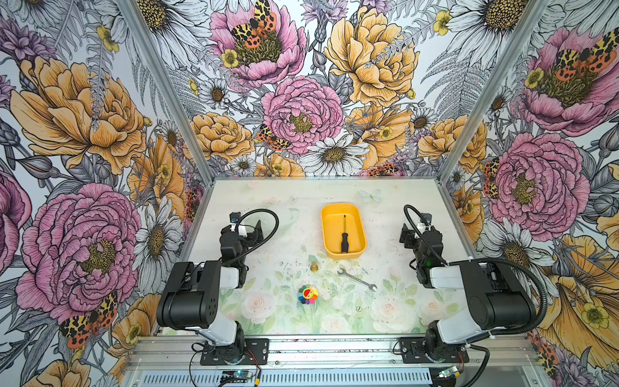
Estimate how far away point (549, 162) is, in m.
0.708
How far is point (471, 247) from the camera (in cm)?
104.6
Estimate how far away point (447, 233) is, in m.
1.046
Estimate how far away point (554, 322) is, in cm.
69.6
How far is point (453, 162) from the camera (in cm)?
117.7
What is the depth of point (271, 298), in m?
0.865
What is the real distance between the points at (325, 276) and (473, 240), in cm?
66.2
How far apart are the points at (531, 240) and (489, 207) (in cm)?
20.6
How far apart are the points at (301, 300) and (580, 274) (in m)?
0.779
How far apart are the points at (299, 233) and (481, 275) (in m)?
0.674
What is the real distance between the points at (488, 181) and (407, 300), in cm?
56.0
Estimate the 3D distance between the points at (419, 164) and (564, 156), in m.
0.590
